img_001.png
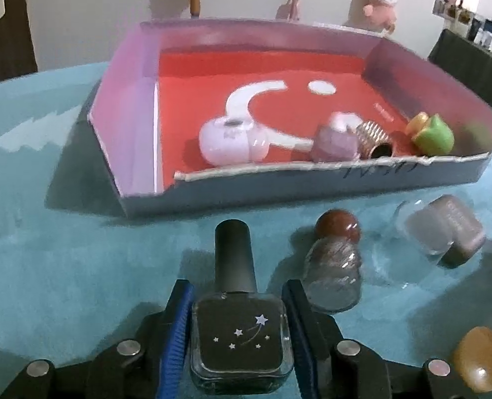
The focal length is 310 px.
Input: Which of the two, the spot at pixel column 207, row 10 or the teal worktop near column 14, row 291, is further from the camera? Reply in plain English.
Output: The spot at pixel column 207, row 10, I'd say.
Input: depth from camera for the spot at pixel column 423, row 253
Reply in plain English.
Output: Somewhere near 14 cm.
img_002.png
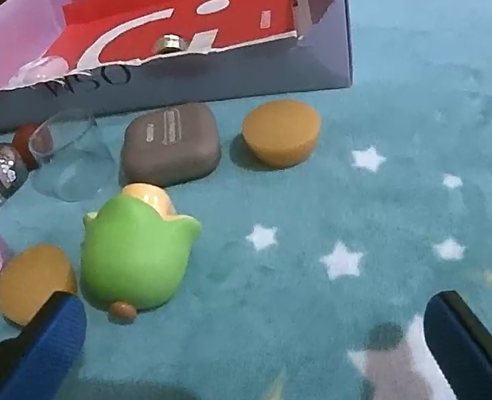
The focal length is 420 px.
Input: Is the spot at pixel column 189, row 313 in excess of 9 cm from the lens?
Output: Yes
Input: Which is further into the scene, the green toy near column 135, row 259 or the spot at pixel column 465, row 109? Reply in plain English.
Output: It's the spot at pixel column 465, row 109.
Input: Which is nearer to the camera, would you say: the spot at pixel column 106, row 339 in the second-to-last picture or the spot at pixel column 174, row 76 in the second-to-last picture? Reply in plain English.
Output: the spot at pixel column 106, row 339 in the second-to-last picture
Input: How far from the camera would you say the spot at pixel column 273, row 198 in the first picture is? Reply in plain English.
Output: Looks like 19 cm.
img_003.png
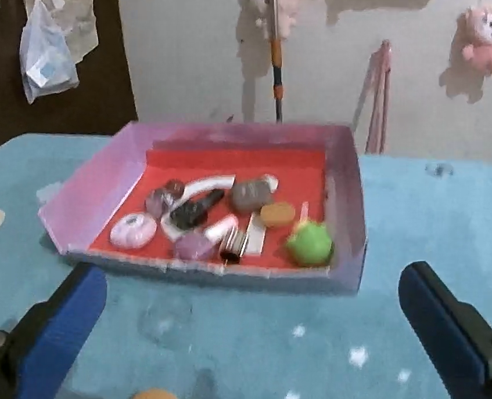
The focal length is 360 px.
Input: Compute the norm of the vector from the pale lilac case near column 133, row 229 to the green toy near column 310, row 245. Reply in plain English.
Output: I get 18 cm.
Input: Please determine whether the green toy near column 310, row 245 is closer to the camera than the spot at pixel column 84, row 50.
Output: Yes
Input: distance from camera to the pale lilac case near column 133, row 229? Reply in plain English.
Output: Approximately 36 cm.
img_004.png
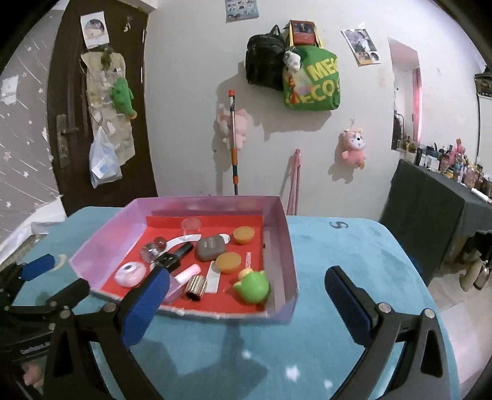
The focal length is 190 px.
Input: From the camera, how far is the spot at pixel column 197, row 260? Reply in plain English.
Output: Maybe 30 cm.
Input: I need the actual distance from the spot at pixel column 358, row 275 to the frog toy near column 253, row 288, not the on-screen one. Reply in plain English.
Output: Approximately 17 cm.
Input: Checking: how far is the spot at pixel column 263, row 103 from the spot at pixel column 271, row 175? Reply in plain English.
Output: It's about 47 cm.
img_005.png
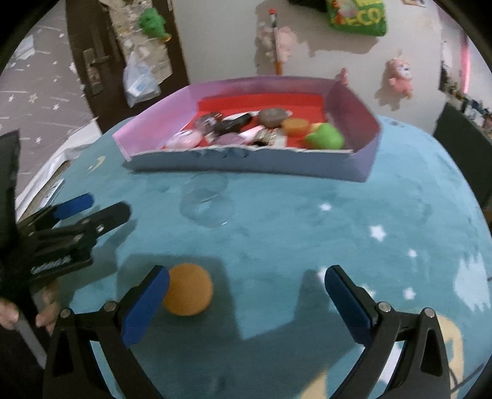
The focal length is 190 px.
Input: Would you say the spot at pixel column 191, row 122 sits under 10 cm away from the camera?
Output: No
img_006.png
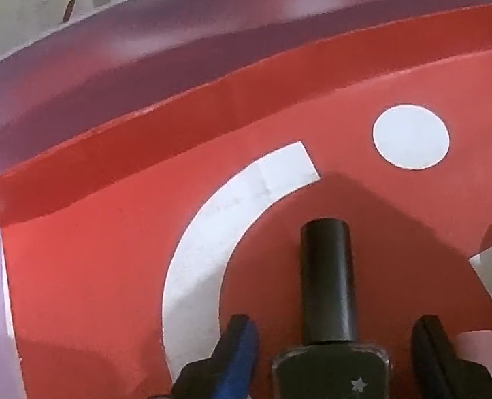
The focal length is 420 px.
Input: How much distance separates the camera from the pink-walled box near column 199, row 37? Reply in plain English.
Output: It's about 15 cm away.
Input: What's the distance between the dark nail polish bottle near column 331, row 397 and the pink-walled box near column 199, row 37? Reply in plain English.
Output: About 13 cm.
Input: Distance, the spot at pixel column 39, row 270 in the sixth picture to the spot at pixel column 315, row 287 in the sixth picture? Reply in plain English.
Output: approx 11 cm
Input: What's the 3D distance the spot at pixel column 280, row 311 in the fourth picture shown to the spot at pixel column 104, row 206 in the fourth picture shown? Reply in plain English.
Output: That's roughly 110 cm.
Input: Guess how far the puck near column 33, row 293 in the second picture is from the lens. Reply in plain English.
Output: Depth: 15 cm.
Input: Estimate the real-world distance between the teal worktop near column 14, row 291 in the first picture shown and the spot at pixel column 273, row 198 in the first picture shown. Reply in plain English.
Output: About 16 cm apart.
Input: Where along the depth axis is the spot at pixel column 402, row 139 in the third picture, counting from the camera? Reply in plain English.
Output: Approximately 130 cm.
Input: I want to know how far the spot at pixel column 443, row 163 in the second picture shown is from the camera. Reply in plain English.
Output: 18 cm or so.
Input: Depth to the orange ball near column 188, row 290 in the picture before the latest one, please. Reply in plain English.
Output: It's roughly 11 cm from the lens.
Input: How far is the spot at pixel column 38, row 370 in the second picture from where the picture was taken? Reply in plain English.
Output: 8 cm, roughly.
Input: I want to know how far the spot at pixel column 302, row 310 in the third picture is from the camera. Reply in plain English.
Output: Approximately 30 cm.
